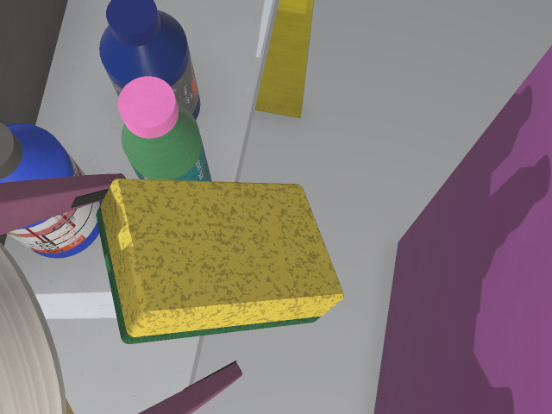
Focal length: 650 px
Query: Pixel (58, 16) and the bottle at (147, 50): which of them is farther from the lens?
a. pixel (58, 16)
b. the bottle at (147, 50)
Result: a
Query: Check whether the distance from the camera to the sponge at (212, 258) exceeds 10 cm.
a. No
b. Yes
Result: b
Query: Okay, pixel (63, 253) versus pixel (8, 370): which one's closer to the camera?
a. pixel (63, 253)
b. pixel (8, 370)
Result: b
